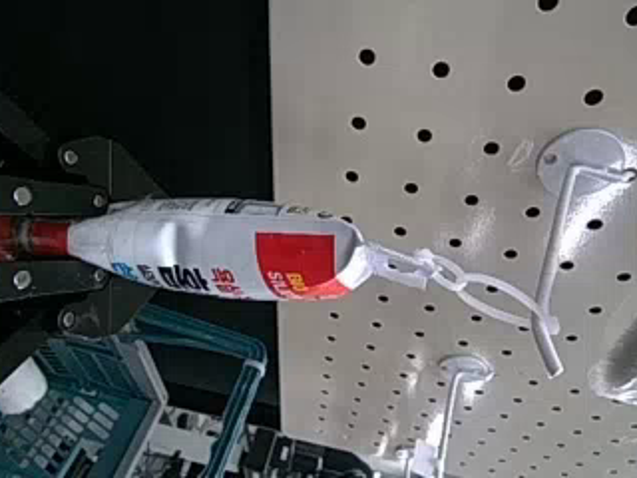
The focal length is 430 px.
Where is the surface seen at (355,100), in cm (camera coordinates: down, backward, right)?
(-5.9, -18.1, 1.6)

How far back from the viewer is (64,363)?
1.386 ft

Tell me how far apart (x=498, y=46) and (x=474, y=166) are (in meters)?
0.05

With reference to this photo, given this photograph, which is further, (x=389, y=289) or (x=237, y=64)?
(x=389, y=289)

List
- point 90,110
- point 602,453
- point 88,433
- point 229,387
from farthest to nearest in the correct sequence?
point 229,387, point 88,433, point 602,453, point 90,110

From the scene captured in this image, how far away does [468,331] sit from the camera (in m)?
0.27

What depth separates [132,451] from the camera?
15.78 inches

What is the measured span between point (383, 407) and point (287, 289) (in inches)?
11.87

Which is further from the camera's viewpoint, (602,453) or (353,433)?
(353,433)

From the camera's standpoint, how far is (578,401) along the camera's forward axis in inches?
11.58

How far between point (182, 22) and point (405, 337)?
224 millimetres

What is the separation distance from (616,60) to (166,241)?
0.529 feet

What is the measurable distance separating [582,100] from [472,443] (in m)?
0.33

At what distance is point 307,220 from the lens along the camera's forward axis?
10.3 centimetres

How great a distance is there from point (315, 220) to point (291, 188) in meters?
0.12

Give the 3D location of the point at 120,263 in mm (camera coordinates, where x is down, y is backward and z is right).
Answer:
(7, -116, -52)

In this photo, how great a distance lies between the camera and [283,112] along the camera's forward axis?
194 mm

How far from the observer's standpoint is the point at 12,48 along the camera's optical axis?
9.23 inches

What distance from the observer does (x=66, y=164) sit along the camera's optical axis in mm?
125

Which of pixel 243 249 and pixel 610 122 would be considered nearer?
pixel 243 249

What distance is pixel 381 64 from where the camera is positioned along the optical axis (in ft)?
0.55

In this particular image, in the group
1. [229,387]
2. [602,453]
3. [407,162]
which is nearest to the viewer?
[407,162]

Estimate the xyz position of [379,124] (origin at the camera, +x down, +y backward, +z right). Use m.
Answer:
(-0.050, -0.186, 0.027)
